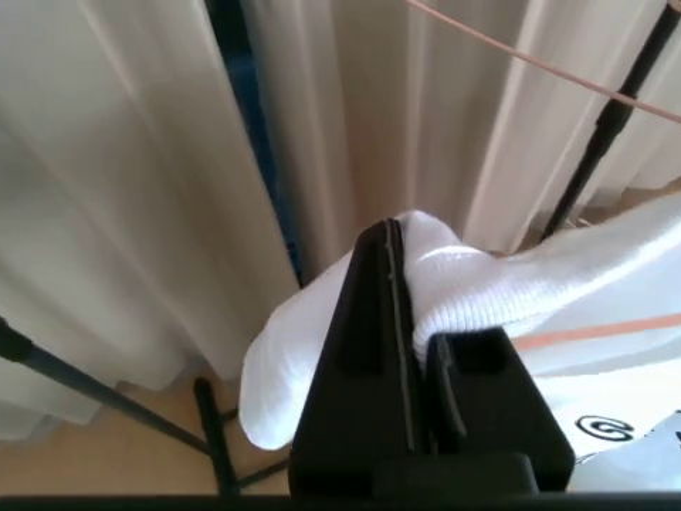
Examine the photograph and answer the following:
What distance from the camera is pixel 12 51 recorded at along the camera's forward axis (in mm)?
438

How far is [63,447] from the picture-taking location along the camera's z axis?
1.185 metres

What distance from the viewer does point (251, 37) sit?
0.524 meters

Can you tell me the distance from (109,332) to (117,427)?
0.460 meters

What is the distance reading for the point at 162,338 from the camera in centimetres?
99.6

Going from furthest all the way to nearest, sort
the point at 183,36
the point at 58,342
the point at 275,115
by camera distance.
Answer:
1. the point at 58,342
2. the point at 275,115
3. the point at 183,36

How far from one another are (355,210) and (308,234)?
12.3cm

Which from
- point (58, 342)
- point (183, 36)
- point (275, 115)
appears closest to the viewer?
point (183, 36)

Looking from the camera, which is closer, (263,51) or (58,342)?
(263,51)

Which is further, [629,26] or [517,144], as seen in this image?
[517,144]

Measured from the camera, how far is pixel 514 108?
0.760m

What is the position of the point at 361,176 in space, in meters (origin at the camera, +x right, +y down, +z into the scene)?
(0.038, -0.146, 0.855)

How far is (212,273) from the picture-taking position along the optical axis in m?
0.883

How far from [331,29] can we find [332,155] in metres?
0.196

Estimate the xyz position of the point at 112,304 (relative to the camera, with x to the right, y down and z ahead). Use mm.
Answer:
(-396, 86, 824)

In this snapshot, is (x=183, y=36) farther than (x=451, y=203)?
No

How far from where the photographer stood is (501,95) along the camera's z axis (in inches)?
28.23

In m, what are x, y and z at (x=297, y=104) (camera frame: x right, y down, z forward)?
(-0.055, -0.195, 0.599)

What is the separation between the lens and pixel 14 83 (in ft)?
1.511

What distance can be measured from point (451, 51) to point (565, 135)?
0.334 meters

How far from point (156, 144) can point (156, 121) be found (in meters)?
0.036

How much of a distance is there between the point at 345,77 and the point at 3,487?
1249mm

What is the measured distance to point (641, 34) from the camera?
637mm
